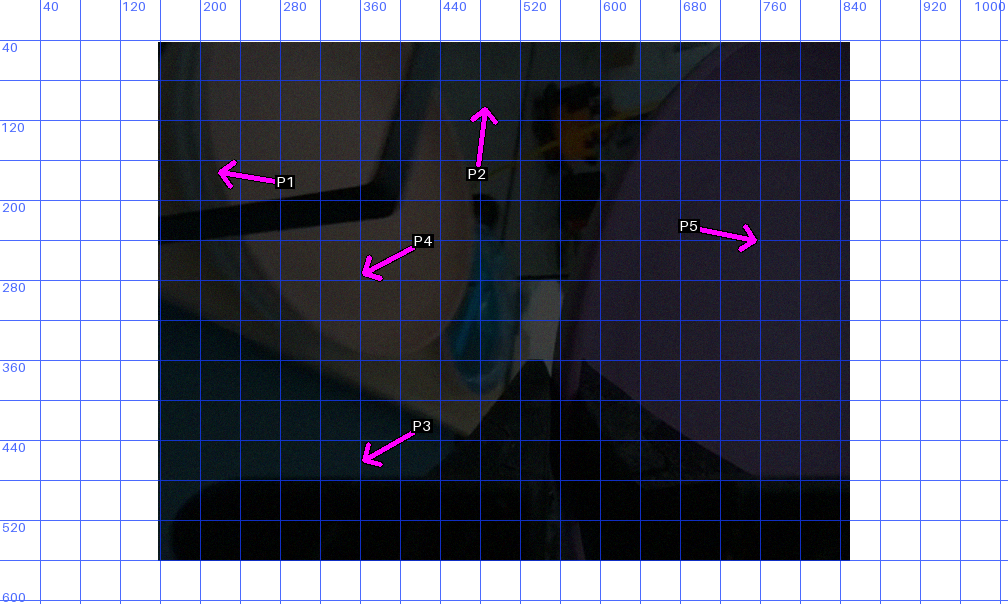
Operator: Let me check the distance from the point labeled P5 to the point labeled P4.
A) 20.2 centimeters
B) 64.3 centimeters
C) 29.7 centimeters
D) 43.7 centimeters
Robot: A) 20.2 centimeters
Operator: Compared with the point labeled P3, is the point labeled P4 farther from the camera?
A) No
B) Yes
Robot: A) No
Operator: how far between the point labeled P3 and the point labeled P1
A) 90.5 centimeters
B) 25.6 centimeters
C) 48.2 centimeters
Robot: B) 25.6 centimeters
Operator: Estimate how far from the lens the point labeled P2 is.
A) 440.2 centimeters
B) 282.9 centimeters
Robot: B) 282.9 centimeters
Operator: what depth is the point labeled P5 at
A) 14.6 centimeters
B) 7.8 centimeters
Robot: A) 14.6 centimeters
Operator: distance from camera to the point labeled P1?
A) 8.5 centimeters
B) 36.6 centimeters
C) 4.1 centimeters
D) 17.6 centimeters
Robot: D) 17.6 centimeters
